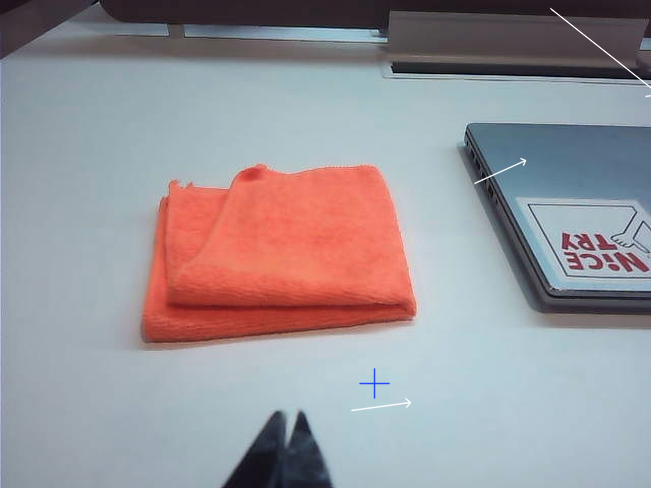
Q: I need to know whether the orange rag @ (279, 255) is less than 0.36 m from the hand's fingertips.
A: Yes
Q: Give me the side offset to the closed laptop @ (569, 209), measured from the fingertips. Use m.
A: Right by 0.18 m
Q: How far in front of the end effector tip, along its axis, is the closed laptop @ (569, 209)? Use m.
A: Approx. 0.24 m
